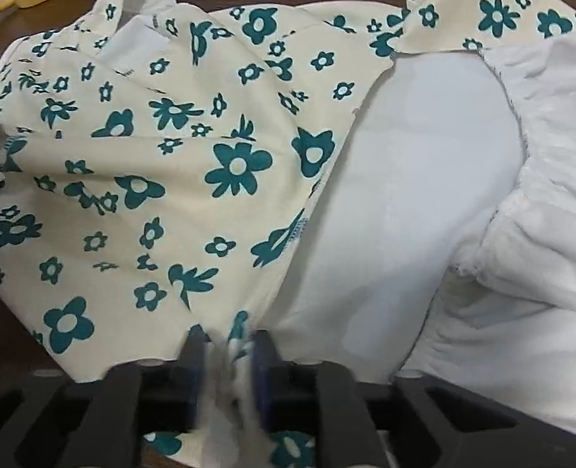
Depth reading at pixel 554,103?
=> About 0.239 m.
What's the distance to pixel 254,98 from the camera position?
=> About 0.253 m.
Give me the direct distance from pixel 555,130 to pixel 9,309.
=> About 0.310 m.
